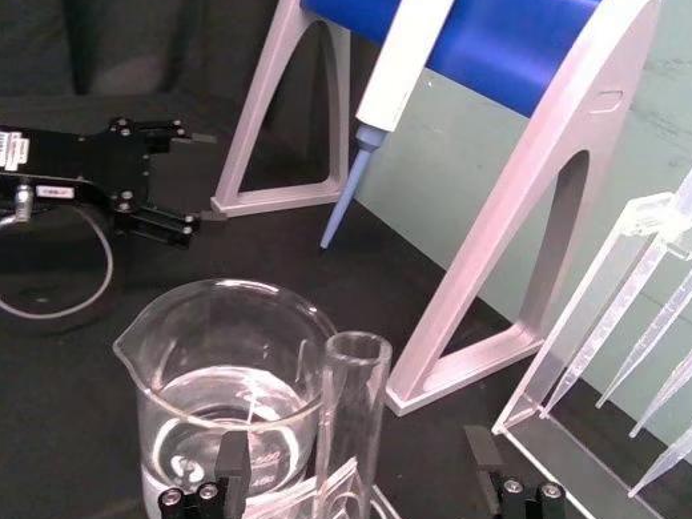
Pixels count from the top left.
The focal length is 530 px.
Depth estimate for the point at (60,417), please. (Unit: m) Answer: 0.314 meters.
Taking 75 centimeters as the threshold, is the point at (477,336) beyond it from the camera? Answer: No.
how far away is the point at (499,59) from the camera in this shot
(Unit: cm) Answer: 32.1 centimeters.
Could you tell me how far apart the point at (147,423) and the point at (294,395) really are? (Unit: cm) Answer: 7.9 centimeters.
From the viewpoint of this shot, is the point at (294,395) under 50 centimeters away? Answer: Yes.
